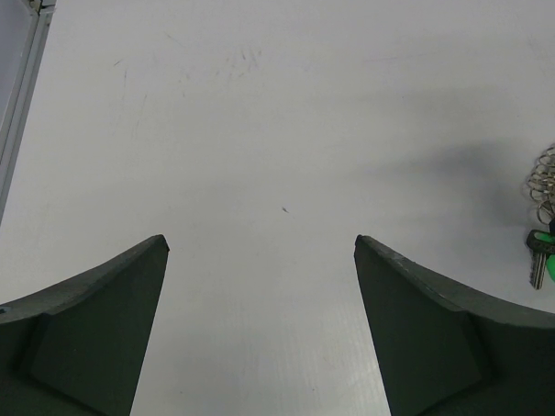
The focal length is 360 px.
**Question:** Lateral offset direction of the green-tagged key @ (539, 241) relative to the TCP: left or right?
**Answer:** Right.

**Question:** Say the depth of the green-tagged key @ (539, 241).
**Answer:** Approximately 30.3 centimeters.

